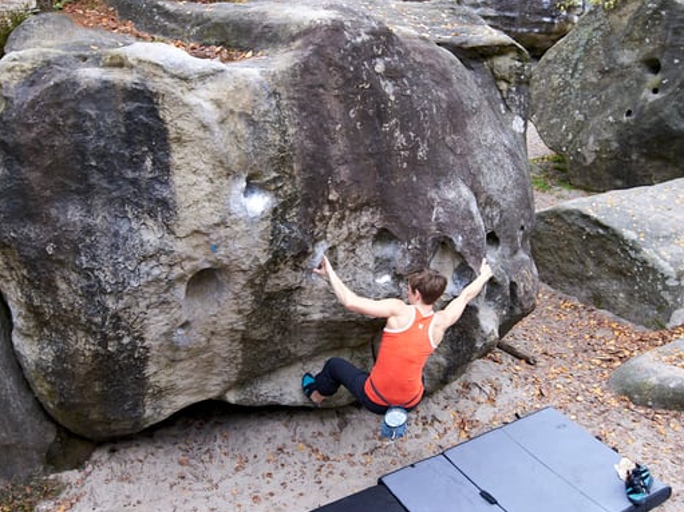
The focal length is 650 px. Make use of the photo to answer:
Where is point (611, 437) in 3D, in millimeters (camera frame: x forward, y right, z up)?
(5741, 2376, -1610)

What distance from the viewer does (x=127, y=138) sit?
167 inches

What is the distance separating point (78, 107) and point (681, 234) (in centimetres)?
677

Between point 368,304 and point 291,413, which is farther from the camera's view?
point 291,413

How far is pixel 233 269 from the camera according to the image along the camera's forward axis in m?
4.65

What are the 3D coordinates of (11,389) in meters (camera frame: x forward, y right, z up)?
(4.74, -2.40, -0.97)

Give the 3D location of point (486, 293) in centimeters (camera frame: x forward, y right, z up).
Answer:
(592, 131, -34)

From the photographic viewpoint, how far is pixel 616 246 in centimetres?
769

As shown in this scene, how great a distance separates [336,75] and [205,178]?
1261mm

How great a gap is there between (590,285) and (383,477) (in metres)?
4.25

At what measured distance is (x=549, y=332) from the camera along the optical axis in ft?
25.0

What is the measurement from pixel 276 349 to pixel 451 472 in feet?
5.61

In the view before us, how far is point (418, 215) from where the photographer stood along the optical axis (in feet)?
17.2

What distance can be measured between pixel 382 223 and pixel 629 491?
275 centimetres

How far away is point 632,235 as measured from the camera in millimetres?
7591

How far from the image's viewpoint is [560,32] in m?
20.3

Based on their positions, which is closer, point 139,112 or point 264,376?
point 139,112

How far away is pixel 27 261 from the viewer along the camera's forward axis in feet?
14.2

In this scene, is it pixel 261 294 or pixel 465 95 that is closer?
pixel 261 294

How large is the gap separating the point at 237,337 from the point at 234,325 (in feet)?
0.42

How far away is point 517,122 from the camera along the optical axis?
21.8 ft
